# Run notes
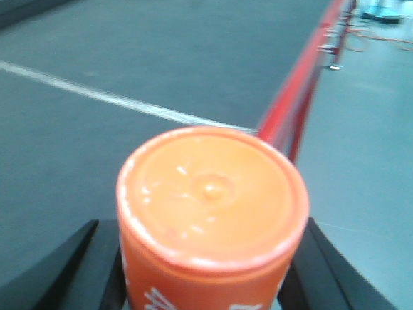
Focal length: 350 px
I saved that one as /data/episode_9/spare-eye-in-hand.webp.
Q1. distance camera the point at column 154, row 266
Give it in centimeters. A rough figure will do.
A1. about 8 cm

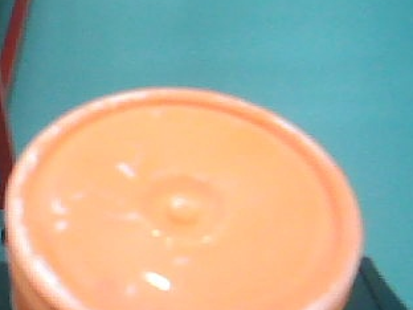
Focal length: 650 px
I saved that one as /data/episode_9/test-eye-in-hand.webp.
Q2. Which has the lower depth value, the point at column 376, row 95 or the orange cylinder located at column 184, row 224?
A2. the orange cylinder located at column 184, row 224

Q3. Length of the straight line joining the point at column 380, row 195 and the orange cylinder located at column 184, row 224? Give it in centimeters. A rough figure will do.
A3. about 163 cm

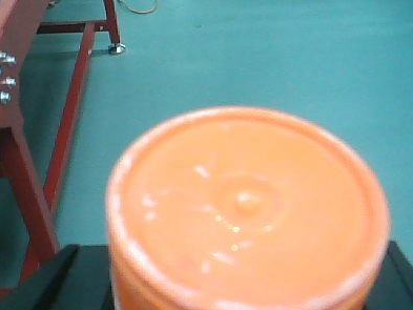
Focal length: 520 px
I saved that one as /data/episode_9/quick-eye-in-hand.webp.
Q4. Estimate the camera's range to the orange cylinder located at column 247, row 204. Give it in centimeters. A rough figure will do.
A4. about 9 cm

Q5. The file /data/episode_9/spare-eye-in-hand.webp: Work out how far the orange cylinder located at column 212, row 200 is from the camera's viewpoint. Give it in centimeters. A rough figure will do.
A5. about 9 cm

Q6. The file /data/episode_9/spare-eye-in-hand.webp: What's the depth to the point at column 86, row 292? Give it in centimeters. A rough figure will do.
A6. about 8 cm

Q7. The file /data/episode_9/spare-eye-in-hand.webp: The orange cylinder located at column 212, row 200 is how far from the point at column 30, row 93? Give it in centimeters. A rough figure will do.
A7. about 83 cm

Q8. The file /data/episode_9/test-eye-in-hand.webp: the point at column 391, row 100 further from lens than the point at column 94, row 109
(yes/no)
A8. yes

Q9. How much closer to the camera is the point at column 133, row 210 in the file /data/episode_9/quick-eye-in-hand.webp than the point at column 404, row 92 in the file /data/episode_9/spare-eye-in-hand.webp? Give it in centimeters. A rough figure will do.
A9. 231 cm

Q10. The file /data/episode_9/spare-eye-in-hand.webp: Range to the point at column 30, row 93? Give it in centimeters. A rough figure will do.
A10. about 80 cm

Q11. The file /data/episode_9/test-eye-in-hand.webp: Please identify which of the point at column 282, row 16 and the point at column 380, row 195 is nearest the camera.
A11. the point at column 380, row 195

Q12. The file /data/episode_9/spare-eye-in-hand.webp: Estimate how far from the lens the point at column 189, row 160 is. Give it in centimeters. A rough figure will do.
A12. about 10 cm

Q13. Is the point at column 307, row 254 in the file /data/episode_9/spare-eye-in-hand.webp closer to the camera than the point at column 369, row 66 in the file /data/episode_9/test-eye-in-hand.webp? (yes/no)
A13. yes

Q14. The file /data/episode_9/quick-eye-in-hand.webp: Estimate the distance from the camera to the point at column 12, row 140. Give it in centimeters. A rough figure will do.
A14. about 89 cm

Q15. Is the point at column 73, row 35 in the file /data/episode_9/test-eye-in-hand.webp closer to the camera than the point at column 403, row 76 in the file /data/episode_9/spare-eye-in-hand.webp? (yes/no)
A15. yes

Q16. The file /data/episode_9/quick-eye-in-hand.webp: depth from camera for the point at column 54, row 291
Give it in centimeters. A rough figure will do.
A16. about 10 cm

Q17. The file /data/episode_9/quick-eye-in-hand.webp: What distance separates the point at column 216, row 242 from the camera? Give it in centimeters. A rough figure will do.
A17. about 8 cm

